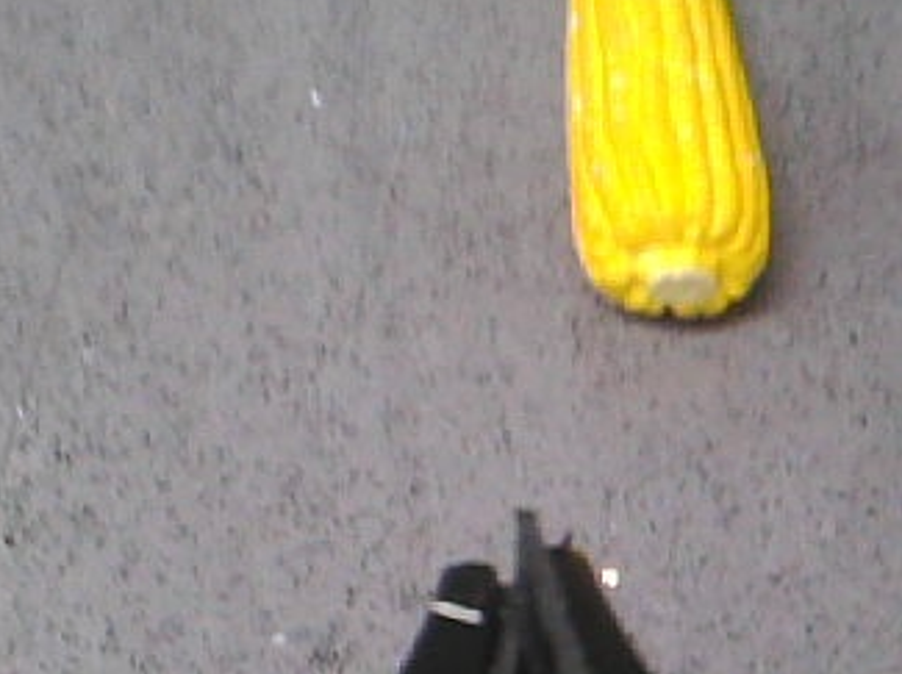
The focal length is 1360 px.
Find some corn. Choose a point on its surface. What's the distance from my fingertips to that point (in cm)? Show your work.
Where the fingertips would meet: at (531, 664), depth ≈ 11.7 cm
Corn: at (667, 176), depth ≈ 34.1 cm
Forward = object depth − fingertip depth = 34.1 − 11.7 = 22.4 cm
Right of the fingertips ≈ 4.0 cm
Down from the fingertips ≈ -6.0 cm
Total distance = √(forward² + right² + down²) = √(22.4² + 4.0² + (-6.0)²) = 23.5 cm
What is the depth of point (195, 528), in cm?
33.1
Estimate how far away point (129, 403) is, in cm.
35.4
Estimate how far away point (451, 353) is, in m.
0.362
